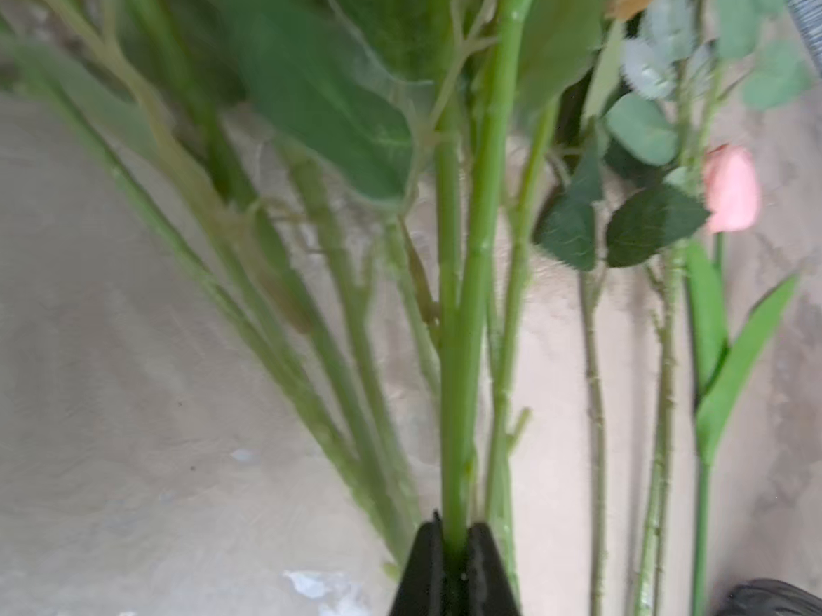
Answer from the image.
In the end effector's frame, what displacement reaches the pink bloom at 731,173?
It's 13.6 centimetres right, 2.8 centimetres up and 17.6 centimetres forward in the gripper's frame.
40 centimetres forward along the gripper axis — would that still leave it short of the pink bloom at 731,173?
Nope.
